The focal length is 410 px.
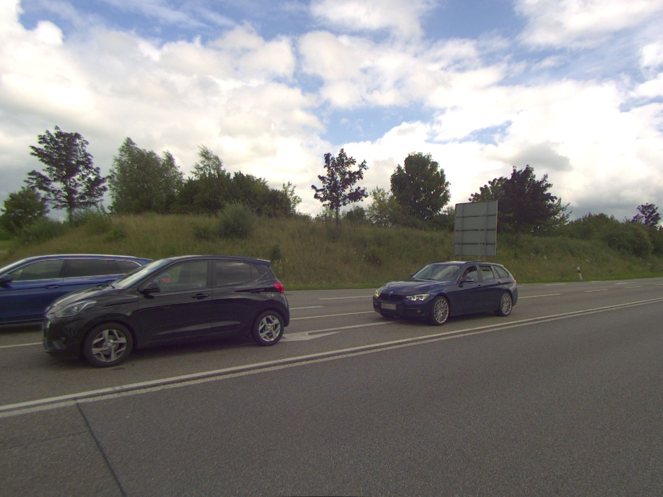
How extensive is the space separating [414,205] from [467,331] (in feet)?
117

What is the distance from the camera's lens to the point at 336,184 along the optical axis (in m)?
29.4

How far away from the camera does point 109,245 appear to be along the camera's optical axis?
78.5ft

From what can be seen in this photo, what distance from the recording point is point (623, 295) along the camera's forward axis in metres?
17.0

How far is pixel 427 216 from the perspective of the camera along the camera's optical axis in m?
43.5

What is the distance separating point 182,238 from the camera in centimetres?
2524

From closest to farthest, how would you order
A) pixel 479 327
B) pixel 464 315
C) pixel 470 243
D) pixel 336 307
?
1. pixel 479 327
2. pixel 464 315
3. pixel 336 307
4. pixel 470 243

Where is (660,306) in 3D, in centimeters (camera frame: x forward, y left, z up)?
(1304, -1041, -177)

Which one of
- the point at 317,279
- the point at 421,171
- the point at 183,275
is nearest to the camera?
the point at 183,275

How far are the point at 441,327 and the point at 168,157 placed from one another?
40.2 metres

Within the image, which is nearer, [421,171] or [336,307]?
[336,307]

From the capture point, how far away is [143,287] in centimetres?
567

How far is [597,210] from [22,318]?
92.0 metres

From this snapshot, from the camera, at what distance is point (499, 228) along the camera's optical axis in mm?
48167

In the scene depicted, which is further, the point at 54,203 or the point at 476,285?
the point at 54,203

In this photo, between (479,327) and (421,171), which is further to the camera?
(421,171)

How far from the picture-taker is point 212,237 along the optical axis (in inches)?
1015

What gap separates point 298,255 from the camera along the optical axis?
84.2 ft

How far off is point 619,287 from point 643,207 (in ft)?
191

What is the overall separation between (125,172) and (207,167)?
13.2 m

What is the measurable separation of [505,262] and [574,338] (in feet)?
94.5

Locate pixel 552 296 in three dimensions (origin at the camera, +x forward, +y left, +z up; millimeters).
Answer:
(15802, -8495, -1783)

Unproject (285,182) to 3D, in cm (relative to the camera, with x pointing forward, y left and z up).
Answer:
(3642, 408, 571)
